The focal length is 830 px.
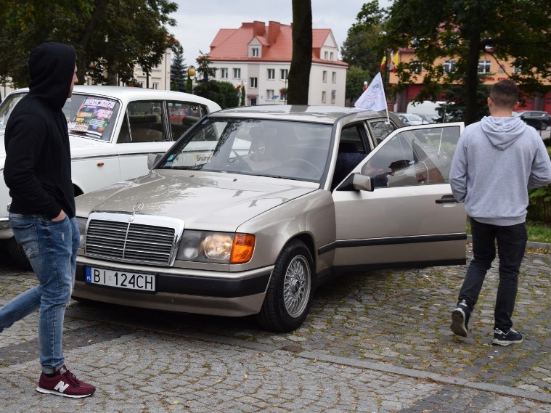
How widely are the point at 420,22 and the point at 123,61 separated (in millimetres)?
20248

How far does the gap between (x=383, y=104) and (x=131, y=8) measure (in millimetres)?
30022

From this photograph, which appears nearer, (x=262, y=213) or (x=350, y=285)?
(x=262, y=213)

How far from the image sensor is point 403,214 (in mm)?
7348

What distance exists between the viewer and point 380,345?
6225 millimetres

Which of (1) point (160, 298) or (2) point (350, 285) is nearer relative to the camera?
(1) point (160, 298)

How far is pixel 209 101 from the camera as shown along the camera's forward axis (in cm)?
1066

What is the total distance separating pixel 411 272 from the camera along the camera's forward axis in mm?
9045

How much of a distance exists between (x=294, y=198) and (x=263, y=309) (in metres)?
0.94

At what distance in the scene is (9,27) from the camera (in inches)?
801

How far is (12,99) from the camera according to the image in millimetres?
10036

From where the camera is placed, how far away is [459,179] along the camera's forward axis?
631 cm

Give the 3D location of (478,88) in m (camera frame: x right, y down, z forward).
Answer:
(9.26, -5.36, 37.91)

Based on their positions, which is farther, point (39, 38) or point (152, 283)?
point (39, 38)

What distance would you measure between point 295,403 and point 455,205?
3.23 metres

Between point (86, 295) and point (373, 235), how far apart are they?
8.15ft

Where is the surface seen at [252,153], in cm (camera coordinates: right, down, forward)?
(-21, -47, 744)

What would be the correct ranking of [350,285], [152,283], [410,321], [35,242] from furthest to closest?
1. [350,285]
2. [410,321]
3. [152,283]
4. [35,242]

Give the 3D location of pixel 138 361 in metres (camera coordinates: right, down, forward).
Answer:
(-0.91, 1.03, 5.55)

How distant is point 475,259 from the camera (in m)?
6.48

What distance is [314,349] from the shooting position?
6041mm

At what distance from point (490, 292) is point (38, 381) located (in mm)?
4759

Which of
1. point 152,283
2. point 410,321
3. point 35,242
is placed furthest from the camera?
point 410,321
